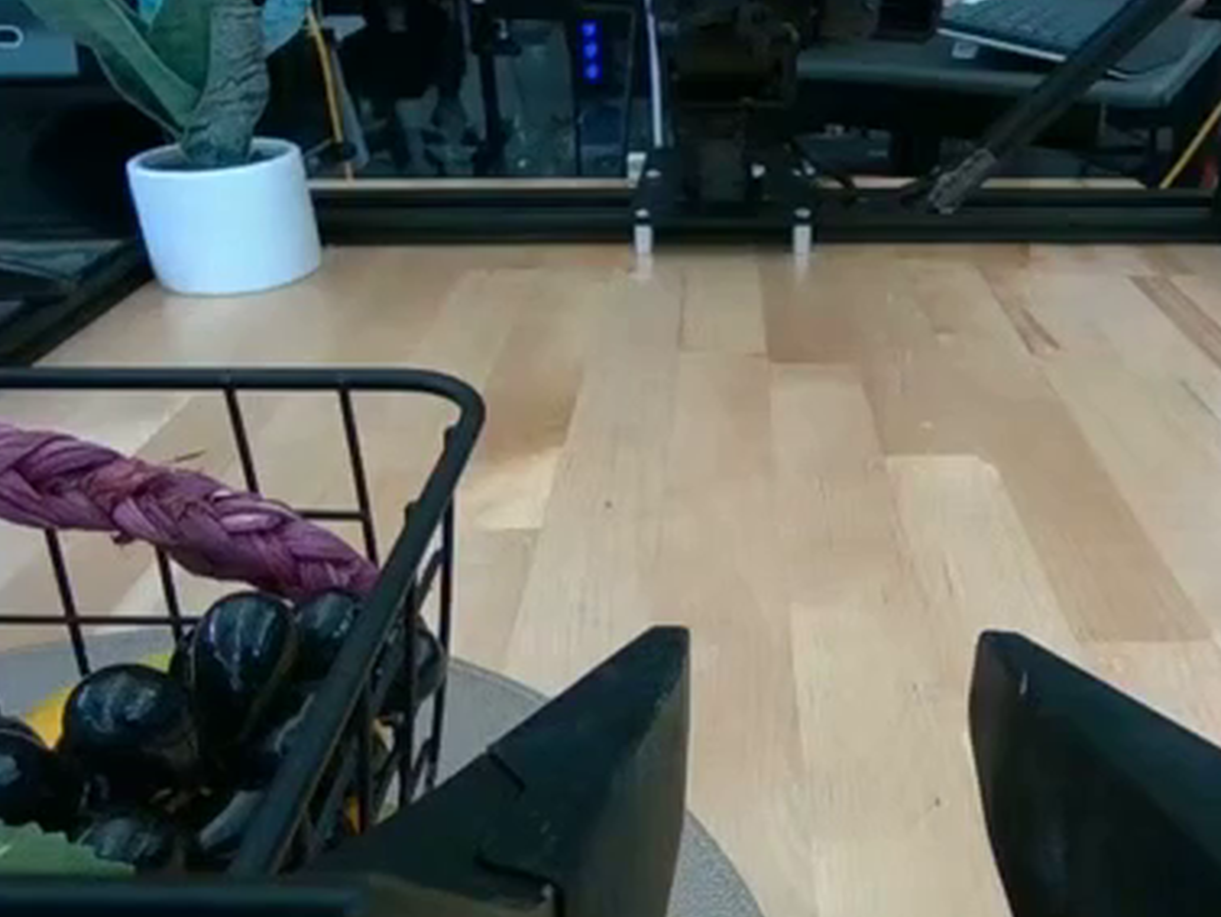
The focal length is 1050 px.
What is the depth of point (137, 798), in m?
0.18
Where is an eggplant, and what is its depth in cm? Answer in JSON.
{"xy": [24, 789], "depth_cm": 16.8}
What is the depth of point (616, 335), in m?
0.63
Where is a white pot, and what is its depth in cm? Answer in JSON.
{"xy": [231, 238], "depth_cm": 68.9}
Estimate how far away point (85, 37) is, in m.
0.61
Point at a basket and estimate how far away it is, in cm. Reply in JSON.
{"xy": [348, 708], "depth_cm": 14.4}
